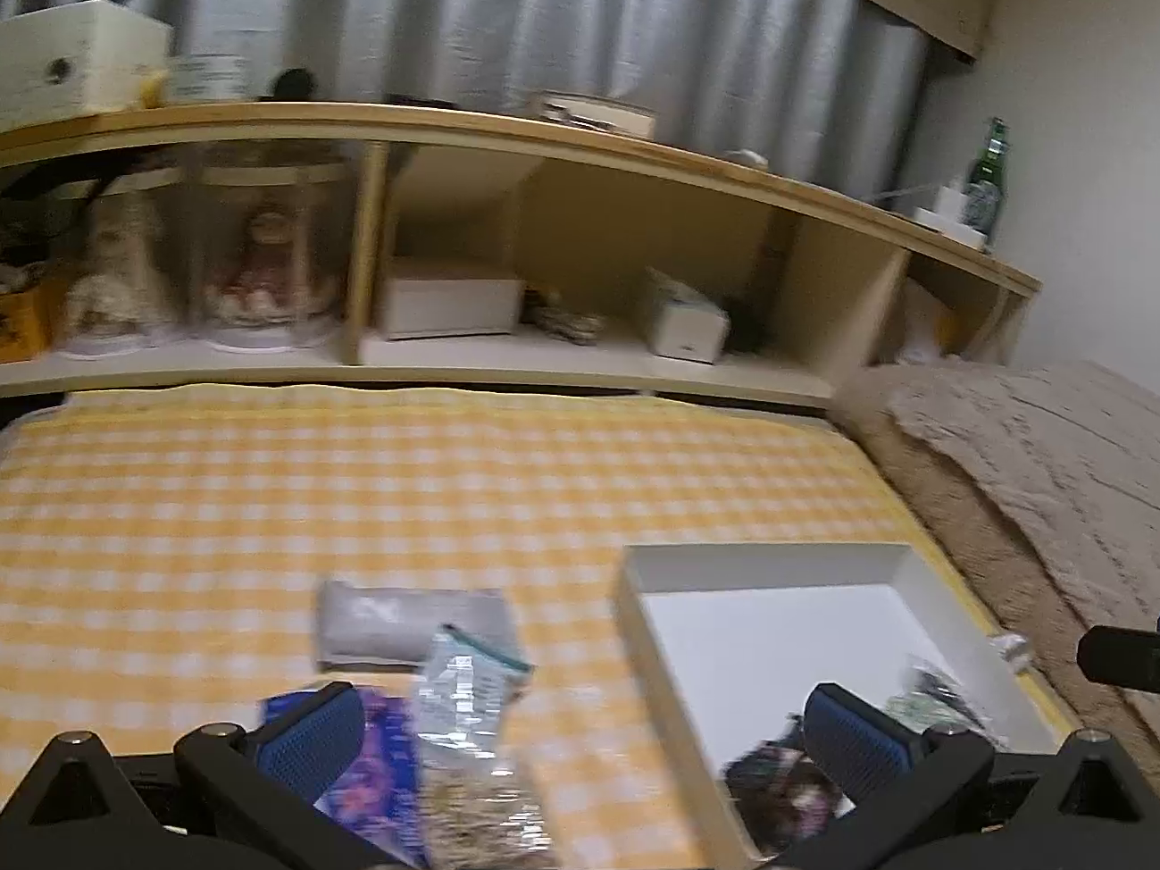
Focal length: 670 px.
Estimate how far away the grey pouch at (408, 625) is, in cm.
46.9
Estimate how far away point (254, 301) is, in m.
0.643
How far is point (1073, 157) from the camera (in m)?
0.749
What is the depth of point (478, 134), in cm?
55.8
